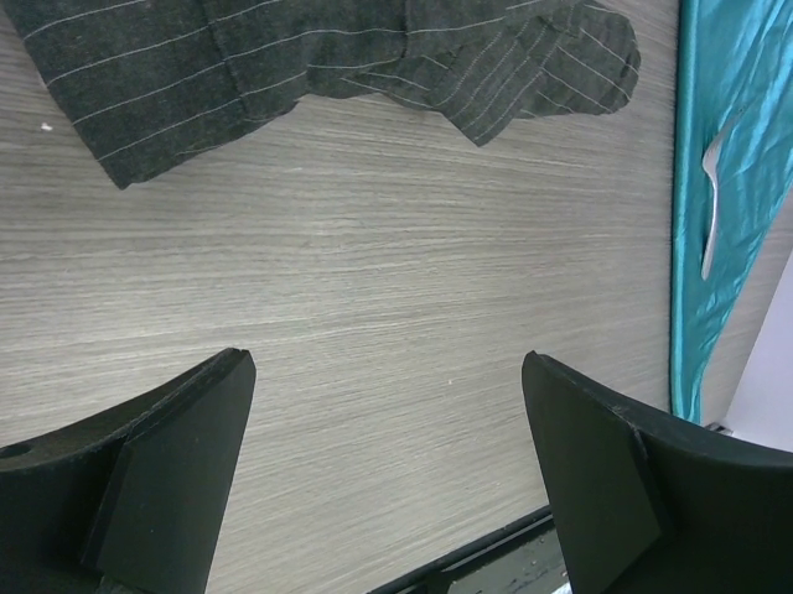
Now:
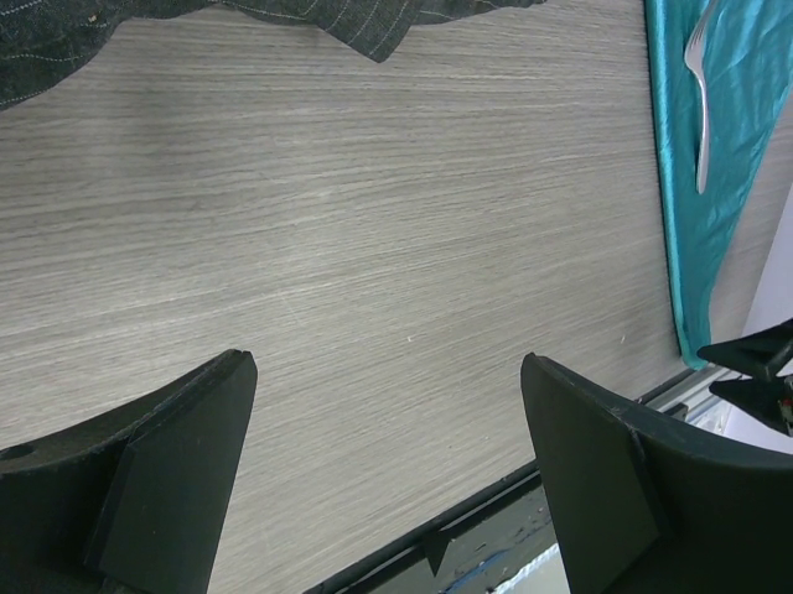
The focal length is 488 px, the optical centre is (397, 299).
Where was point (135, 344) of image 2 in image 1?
hidden
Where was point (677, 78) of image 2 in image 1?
[695, 178]
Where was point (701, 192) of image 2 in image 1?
[705, 278]
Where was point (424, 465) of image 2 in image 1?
[442, 503]
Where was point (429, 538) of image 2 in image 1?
[432, 578]
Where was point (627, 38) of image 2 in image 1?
[659, 141]
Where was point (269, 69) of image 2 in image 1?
[384, 138]
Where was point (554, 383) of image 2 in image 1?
on the gripper
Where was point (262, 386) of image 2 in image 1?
[324, 410]
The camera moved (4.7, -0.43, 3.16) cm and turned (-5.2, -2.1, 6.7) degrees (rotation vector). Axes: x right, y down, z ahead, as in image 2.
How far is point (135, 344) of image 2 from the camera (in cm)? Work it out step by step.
In image 1: hidden, so can't triangulate
Estimated depth ~ 21.5 cm
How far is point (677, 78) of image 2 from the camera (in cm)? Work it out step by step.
In image 1: (695, 178)
Lens distortion: small
Corrected for the turn = (695, 178) rotated by (5.2, 2.1, -6.7) degrees = (710, 89)
Parallax in x = 710 - 677 = 33 px
Pixels from centre = 710 - 397 = 313 px
Depth = (focal length * move right - pixels from centre * move ahead) / parallax = (488 * 4.7 - 313 * 3.16) / 33 = (2293.6 - 989.08) / 33 = 1304.52 / 33 = 39.5 cm
